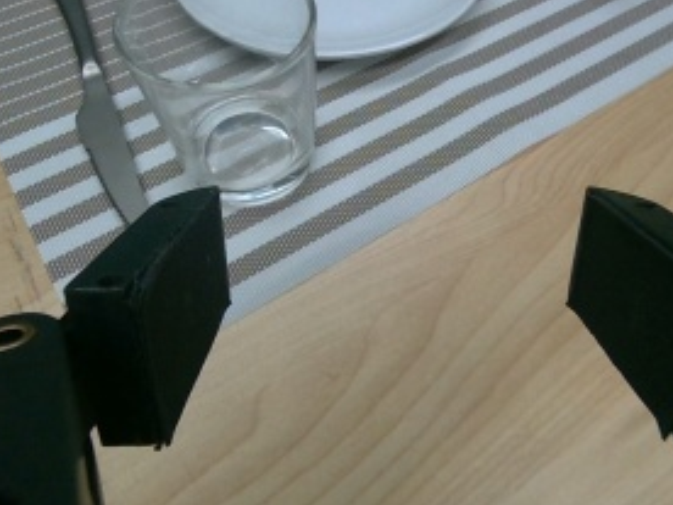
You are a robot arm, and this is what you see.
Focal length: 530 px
**Given point (571, 32) and point (369, 203), return the one closer to the camera.**
Point (369, 203)

**what depth is point (330, 425) at**
21.1cm

**Quick sanity check: point (71, 215) more than 10cm out from the camera?**
Yes

**Which of these two is further from the camera: point (601, 203), point (149, 40)?**
Point (149, 40)

